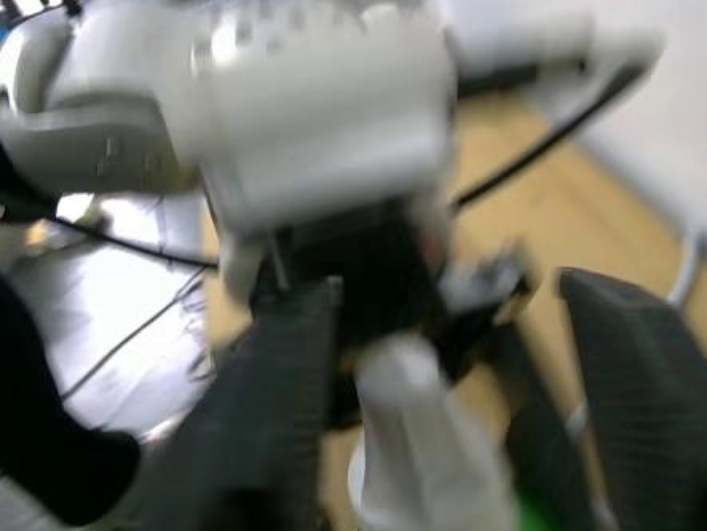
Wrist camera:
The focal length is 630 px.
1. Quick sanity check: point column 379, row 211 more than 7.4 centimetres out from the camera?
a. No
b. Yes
b. Yes
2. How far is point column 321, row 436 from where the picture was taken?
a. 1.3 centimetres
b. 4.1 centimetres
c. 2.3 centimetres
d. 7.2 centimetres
d. 7.2 centimetres
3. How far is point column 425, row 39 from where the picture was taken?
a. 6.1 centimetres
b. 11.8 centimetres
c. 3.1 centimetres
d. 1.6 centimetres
b. 11.8 centimetres
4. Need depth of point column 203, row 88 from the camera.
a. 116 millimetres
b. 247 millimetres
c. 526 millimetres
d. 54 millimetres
a. 116 millimetres
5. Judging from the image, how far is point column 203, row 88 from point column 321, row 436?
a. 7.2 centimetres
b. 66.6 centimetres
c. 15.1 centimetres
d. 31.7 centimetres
a. 7.2 centimetres
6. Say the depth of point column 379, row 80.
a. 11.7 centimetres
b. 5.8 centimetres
a. 11.7 centimetres
